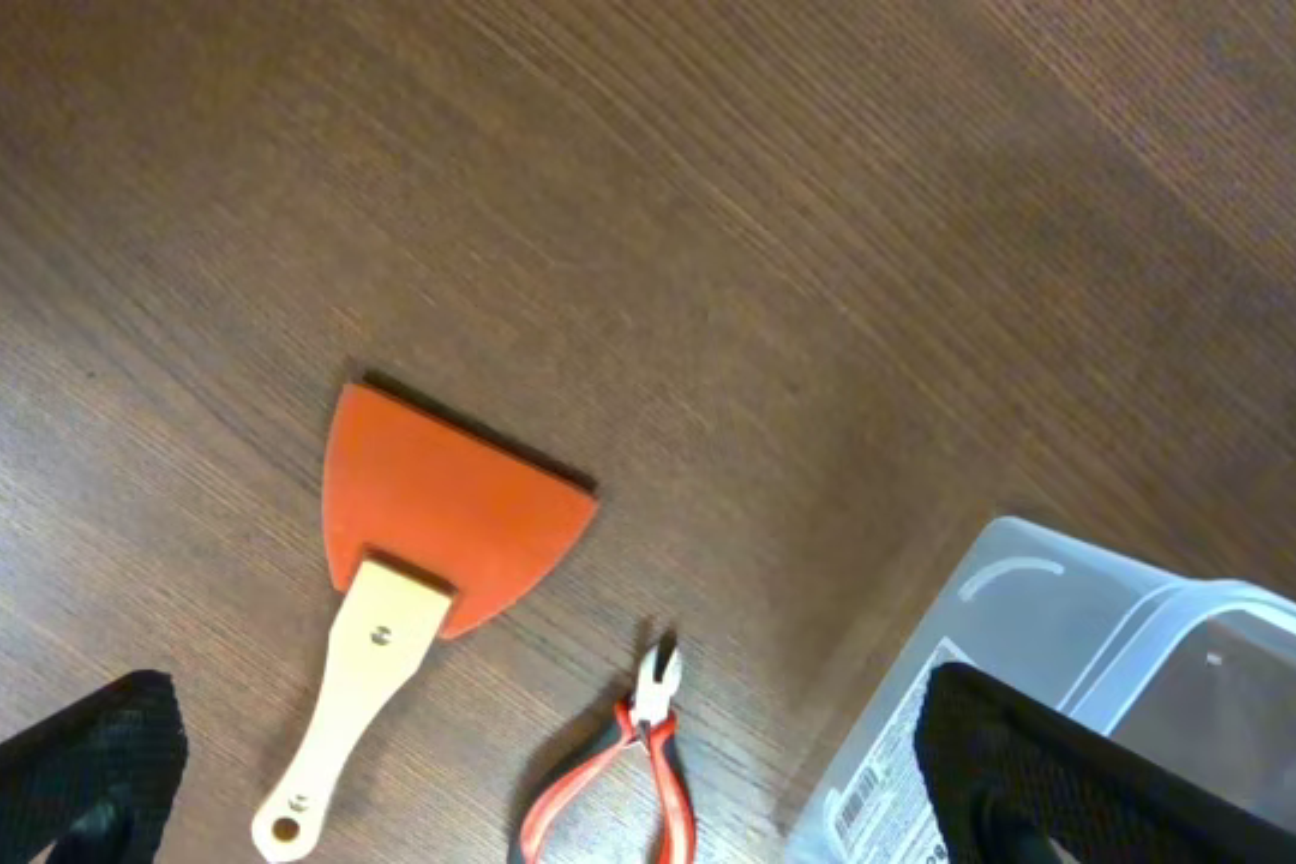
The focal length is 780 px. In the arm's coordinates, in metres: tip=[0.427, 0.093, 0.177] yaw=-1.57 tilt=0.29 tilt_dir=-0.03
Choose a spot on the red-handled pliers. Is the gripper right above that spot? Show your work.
Red-handled pliers: pixel (642, 723)
Where the gripper would land: (550, 441)
Offset right in the picture ≈ 0.035 m
Offset up in the picture ≈ -0.108 m
Picture right, in the arm's axes = (cos(yaw), sin(yaw)) = (cos(-1.57), sin(-1.57)) = (0.001, -1.000)
Picture up, in the arm's axes = (-sin(yaw), cos(yaw)) = (1.000, 0.001)
Move = offset right × picture right + offset up × picture up = 0.035 × (0.001, -1.000) + (-0.108) × (1.000, 0.001) = (-0.108, -0.035) m
New position = tip + move = (0.427, 0.093) + (-0.108, -0.035) = (0.319, 0.058) m
Distance to move = √((-0.108)² + (-0.035)²) = 0.114 m
Lined up (within 0.02 m)? 0.114 ≥ 0.02, so no
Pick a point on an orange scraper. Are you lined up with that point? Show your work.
Orange scraper: pixel (454, 519)
Where the gripper would land: (550, 441)
Offset right in the picture ≈ -0.034 m
Offset up in the picture ≈ -0.027 m
Picture right, in the arm's axes = (cos(yaw), sin(yaw)) = (cos(-1.57), sin(-1.57)) = (0.001, -1.000)
Picture up, in the arm's axes = (-sin(yaw), cos(yaw)) = (1.000, 0.001)
Move = offset right × picture right + offset up × picture up = -0.034 × (0.001, -1.000) + (-0.027) × (1.000, 0.001) = (-0.027, 0.034) m
New position = tip + move = (0.427, 0.093) + (-0.027, 0.034) = (0.400, 0.127) m
Distance to move = √((-0.027)² + 0.034²) = 0.043 m
Lined up (within 0.02 m)? 0.043 ≥ 0.02, so no
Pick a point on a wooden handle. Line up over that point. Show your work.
Wooden handle: pixel (392, 613)
Where the gripper would land: (550, 441)
Offset right in the picture ≈ -0.055 m
Offset up in the picture ≈ -0.059 m
Picture right, in the arm's axes = (cos(yaw), sin(yaw)) = (cos(-1.57), sin(-1.57)) = (0.001, -1.000)
Picture up, in the arm's axes = (-sin(yaw), cos(yaw)) = (1.000, 0.001)
Move = offset right × picture right + offset up × picture up = -0.055 × (0.001, -1.000) + (-0.059) × (1.000, 0.001) = (-0.059, 0.055) m
New position = tip + move = (0.427, 0.093) + (-0.059, 0.055) = (0.368, 0.148) m
Distance to move = √((-0.059)² + 0.055²) = 0.081 m
Lined up before the move (within 0.02 m)? 0.081 ≥ 0.02, so no
